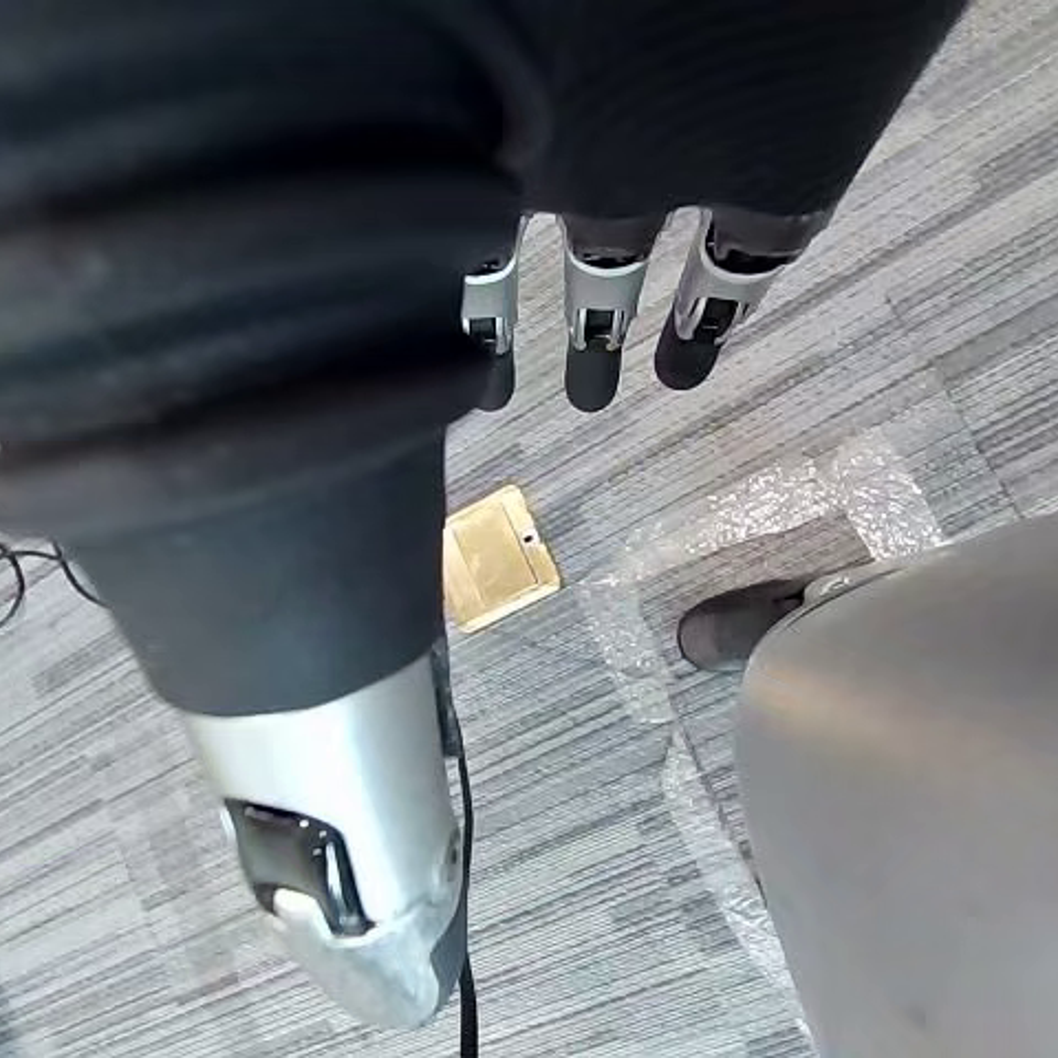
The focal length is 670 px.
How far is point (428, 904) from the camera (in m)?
0.068
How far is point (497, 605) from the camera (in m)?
0.649
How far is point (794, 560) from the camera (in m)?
0.572
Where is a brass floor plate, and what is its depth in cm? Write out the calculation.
Position in the image: (499, 558)
Edges: (463, 509), (514, 612)
Size in the image = √((514 − 463)² + (612 − 509)²) = 115 px
Real size ≈ 11.3 cm
Depth = focal length × real size ÷ size in the image = 670 × 11.3 ÷ 115 = 65.8 cm
